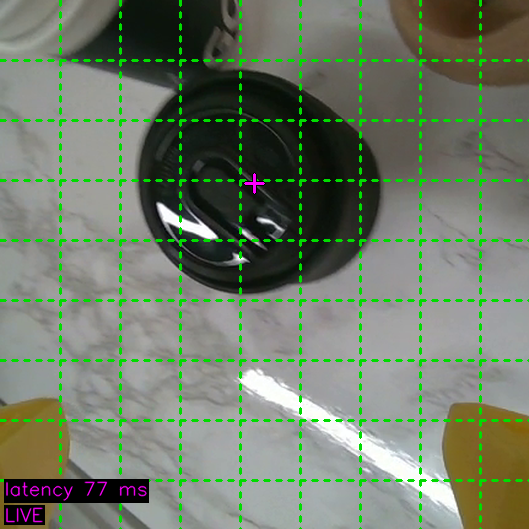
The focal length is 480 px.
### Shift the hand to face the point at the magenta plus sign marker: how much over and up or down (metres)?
left by 0.001 m; up by 0.017 m

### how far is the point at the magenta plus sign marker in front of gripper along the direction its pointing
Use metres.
0.098 m

